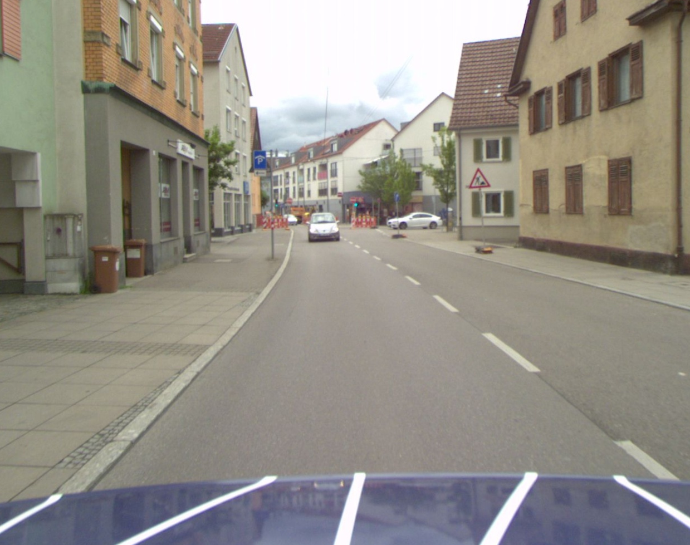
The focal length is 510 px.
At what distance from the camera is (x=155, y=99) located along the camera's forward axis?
13443mm

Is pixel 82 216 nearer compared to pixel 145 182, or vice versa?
pixel 82 216

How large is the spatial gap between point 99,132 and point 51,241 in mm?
2305

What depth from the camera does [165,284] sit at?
12.3 metres

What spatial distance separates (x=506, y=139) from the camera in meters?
22.5

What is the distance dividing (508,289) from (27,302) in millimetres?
9372

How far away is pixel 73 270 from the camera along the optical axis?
9.90 metres

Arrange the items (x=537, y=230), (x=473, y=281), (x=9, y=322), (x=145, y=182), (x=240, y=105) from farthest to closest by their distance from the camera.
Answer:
(x=240, y=105)
(x=537, y=230)
(x=145, y=182)
(x=473, y=281)
(x=9, y=322)

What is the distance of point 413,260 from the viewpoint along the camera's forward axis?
16.9m

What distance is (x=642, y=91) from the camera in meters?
11.1

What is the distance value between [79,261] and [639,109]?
1286 centimetres

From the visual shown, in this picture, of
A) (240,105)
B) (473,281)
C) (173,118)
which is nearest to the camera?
(473,281)

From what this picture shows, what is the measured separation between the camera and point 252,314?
8.68 m

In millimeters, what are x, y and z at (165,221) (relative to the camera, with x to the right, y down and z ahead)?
(-5411, -1599, 15443)

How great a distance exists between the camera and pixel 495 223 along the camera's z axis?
23294mm

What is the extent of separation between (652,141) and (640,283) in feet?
10.6

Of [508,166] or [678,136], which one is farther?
[508,166]

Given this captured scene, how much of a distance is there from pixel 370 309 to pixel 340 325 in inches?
47.0

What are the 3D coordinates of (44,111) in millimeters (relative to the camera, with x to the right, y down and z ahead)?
(-5804, -3136, 9718)

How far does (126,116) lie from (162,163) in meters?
4.20

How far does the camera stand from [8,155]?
8709 millimetres

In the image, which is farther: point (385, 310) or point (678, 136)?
point (678, 136)

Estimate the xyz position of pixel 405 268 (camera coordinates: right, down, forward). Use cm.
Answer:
(175, -15, 1451)
